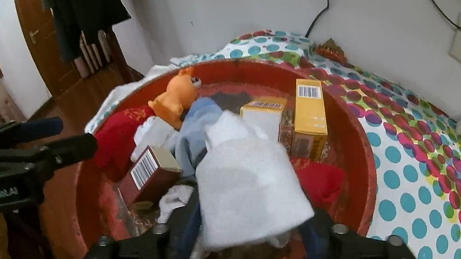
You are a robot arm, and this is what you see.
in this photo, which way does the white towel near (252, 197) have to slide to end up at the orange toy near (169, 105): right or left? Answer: Left
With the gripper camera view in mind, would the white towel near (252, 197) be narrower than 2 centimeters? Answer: No
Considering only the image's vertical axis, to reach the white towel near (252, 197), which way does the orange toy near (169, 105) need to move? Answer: Down
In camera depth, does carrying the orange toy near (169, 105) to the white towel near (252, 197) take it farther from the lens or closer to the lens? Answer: Closer
